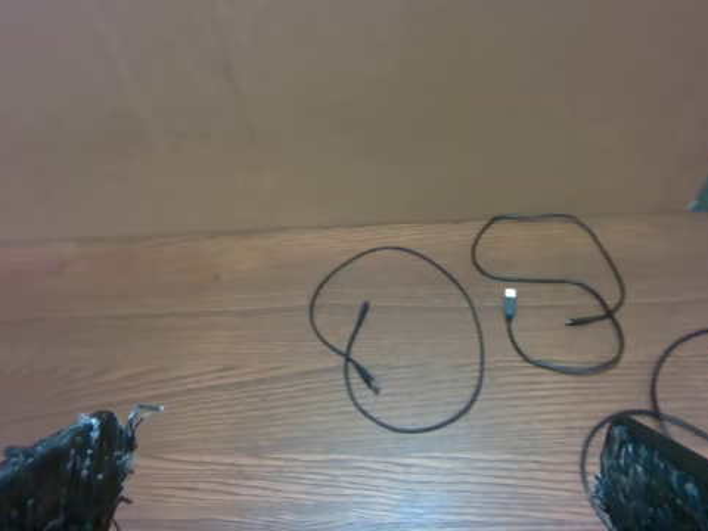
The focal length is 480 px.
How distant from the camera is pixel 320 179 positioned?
0.74 metres

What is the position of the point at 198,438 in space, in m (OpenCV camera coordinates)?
(-0.196, 0.219, 0.611)

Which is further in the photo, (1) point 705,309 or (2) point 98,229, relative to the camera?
(2) point 98,229

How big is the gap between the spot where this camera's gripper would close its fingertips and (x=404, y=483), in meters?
0.51

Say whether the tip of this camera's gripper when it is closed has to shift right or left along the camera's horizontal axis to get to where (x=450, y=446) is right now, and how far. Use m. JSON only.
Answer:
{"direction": "right", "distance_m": 0.112}

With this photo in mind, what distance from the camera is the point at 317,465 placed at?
573 mm

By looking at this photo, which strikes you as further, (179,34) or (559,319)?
(559,319)

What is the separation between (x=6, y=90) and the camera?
65.4cm

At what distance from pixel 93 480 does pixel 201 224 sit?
31.09 inches

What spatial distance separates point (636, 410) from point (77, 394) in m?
0.73

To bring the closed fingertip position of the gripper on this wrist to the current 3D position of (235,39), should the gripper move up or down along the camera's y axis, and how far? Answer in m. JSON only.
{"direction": "up", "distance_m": 0.309}

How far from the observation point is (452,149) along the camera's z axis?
2.244ft

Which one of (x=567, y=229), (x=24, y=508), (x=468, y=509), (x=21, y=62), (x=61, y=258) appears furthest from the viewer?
(x=61, y=258)

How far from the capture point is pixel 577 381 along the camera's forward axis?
1.953ft

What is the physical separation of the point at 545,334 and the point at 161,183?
620 millimetres

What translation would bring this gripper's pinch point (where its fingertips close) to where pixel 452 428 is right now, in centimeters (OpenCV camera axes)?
(11.7, 16.5, 48.5)

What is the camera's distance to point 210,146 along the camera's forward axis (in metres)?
0.70

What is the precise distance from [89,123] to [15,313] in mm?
339

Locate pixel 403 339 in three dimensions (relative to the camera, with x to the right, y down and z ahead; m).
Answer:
(0.069, 0.103, 0.665)

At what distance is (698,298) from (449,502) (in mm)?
450

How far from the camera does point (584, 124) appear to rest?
2.093 ft

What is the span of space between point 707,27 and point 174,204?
77.1 centimetres

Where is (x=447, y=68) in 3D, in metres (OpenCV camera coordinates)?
(0.117, -0.246, 0.590)

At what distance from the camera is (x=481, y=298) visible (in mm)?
691

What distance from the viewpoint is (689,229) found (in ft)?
2.37

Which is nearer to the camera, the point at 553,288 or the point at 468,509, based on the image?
the point at 468,509

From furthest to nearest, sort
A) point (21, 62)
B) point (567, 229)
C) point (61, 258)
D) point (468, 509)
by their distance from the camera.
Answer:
point (61, 258), point (567, 229), point (21, 62), point (468, 509)
